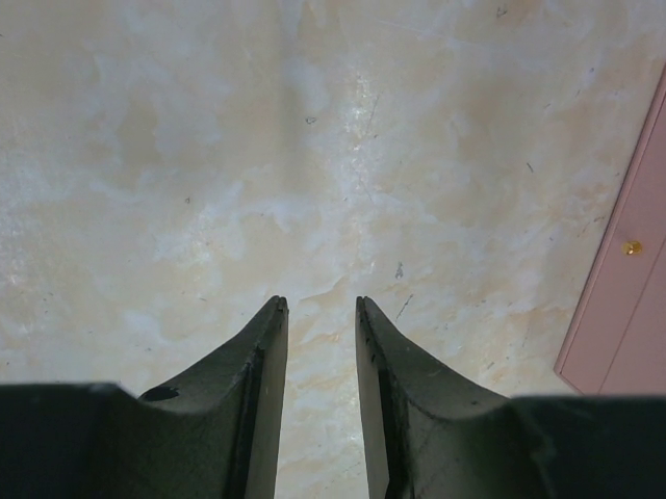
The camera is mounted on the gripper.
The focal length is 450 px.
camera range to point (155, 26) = 16 cm
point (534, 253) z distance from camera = 28 cm
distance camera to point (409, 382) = 8 cm
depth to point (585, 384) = 31 cm
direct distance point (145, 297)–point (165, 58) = 11 cm
